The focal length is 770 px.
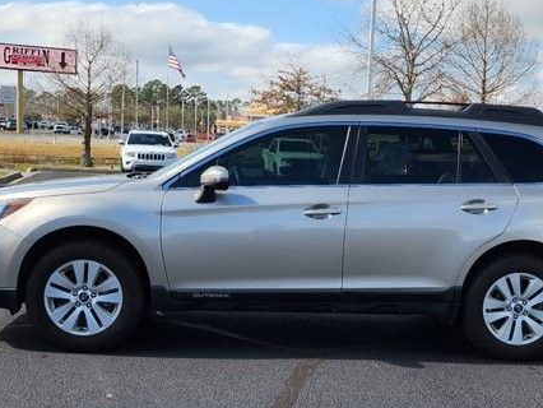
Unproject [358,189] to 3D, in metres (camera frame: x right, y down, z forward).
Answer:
(0.62, -0.10, 5.41)

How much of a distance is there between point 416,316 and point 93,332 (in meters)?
2.97

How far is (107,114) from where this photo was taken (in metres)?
36.5

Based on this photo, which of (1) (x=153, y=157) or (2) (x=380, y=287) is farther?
(1) (x=153, y=157)

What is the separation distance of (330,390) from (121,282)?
167 cm

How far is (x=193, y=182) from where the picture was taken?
5.46 m

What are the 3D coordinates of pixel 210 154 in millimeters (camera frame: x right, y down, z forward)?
(-428, -349, 5505)

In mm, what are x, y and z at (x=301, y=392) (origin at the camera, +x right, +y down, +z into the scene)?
(188, 1177, 4789)

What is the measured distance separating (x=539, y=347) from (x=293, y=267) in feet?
6.17

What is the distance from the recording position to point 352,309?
5.44m

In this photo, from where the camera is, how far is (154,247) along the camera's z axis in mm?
5378

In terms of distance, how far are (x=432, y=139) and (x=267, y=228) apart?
1386 mm

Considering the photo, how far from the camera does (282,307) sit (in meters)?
5.46

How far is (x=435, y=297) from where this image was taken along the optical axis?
5397 mm

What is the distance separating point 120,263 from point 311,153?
1.55m

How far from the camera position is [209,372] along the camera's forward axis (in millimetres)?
5161

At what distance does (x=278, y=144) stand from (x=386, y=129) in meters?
0.80

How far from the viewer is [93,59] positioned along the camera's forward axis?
35.3m

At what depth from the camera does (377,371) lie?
522 centimetres

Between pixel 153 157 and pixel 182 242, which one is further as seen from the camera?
pixel 153 157
